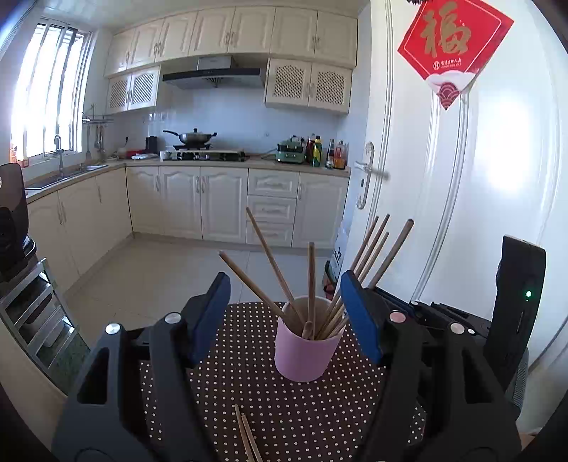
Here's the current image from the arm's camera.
Determine whether the surface at (x=214, y=224) is located at a distance greater than 4 metres from the camera. No.
Given the white door at (x=461, y=177) and the spot at (x=248, y=355), return the one farther from the camera. The white door.
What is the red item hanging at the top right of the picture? A decoration with a gold Chinese character
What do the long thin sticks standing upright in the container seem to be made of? Wood
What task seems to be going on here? The gripper seems to be picking up chopsticks or putting them into a pink holder.
Is the surface at (x=147, y=266) more in the foreground than the surface at (x=380, y=102)? No.
How far does the surface at (x=255, y=191) lie from the point of view of this shot? No need to be exact. 1.7 metres.
